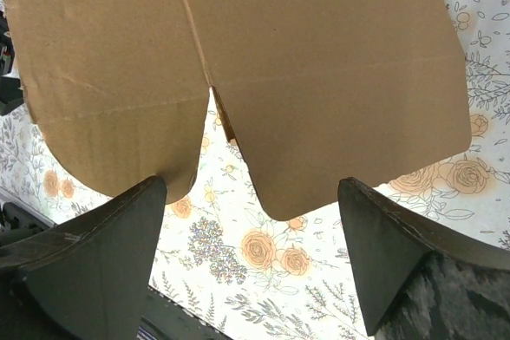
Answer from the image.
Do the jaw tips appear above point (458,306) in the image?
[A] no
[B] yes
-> [B]
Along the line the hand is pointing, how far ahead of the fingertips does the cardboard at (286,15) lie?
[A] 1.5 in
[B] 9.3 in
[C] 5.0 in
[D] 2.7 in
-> [D]
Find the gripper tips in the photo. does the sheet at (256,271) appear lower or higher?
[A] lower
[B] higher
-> [A]
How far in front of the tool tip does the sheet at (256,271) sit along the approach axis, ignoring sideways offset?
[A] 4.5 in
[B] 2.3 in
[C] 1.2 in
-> [B]
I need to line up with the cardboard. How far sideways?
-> Right 0.6 in
